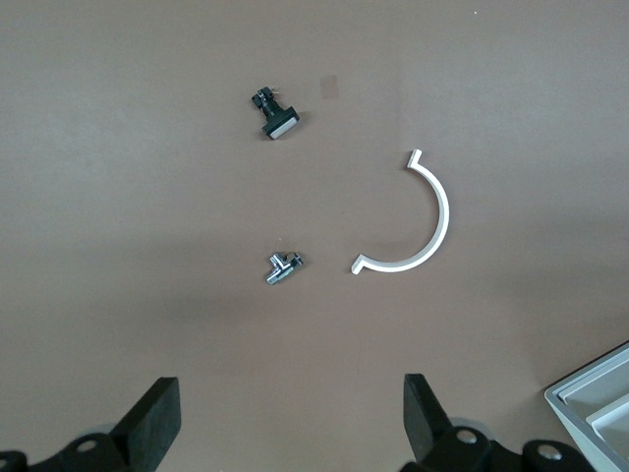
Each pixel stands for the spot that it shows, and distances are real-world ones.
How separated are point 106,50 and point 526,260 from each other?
0.67m

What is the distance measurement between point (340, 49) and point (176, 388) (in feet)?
1.59

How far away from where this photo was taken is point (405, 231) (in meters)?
0.56

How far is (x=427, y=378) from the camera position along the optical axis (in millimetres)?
596

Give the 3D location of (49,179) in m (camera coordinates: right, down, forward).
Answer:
(-0.392, -0.089, 0.552)

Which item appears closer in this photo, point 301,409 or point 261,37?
point 261,37

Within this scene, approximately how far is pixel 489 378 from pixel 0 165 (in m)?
0.80

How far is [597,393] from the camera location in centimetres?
56.4

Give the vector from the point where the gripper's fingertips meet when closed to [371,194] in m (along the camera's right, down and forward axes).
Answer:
(0.088, -0.128, 0.382)

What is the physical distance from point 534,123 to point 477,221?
6.07 inches

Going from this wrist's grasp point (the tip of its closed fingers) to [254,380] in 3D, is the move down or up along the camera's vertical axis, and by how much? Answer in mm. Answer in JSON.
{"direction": "down", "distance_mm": 159}

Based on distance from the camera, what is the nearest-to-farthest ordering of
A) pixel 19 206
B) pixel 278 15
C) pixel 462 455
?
pixel 462 455
pixel 278 15
pixel 19 206

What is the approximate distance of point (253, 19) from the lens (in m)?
0.51

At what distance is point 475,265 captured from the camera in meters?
0.56

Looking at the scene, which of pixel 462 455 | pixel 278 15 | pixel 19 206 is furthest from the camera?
pixel 19 206

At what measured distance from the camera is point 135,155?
54.3cm

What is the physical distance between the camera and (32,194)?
1.825 ft

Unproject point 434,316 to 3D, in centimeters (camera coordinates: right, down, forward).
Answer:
(17.8, 11.5, 57.8)

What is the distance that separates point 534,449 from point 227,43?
0.56 metres

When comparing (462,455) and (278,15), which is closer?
(462,455)

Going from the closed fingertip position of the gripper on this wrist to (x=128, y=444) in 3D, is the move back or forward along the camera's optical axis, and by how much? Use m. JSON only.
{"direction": "back", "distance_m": 0.051}

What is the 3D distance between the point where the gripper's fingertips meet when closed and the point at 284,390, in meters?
0.48

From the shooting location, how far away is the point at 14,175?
552mm

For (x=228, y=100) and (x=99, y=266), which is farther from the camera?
(x=99, y=266)

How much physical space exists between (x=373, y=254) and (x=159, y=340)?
35.9 centimetres

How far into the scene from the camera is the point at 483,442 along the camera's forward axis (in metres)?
0.10

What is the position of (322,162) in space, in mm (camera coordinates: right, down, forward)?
(7, -110, 540)
